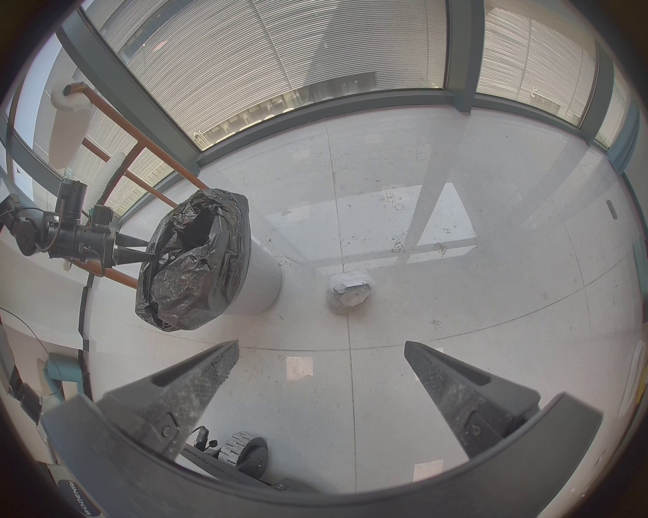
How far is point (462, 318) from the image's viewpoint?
0.306 m

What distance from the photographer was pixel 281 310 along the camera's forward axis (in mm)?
428

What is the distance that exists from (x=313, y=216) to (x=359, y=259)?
0.189 m

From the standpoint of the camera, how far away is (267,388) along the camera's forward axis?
0.368 metres

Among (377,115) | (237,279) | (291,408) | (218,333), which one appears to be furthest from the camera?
(377,115)

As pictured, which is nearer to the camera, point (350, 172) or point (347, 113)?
point (350, 172)

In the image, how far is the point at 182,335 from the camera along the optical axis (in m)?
0.491

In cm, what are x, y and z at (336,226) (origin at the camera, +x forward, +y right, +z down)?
(46.4, 4.2, -9.1)

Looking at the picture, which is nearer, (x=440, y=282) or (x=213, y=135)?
(x=440, y=282)

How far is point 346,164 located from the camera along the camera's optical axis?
1.757 ft

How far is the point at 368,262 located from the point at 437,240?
183mm

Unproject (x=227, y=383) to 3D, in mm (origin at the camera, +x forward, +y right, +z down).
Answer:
(396, -262, 349)

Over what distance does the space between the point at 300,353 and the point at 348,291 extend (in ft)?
0.662

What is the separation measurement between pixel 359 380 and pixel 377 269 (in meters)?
0.252

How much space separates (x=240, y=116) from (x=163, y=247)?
2.699 ft

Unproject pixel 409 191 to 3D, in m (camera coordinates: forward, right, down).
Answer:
(0.440, 0.251, -0.193)

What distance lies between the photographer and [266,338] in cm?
41.3

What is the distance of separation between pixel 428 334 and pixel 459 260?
0.186m

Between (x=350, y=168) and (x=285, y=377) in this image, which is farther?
(x=350, y=168)

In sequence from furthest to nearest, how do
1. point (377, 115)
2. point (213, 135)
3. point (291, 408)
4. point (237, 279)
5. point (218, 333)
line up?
point (213, 135) > point (377, 115) > point (218, 333) > point (291, 408) > point (237, 279)

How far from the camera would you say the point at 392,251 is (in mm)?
400

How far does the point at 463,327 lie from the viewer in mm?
299

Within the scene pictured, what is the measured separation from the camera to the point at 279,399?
351 millimetres
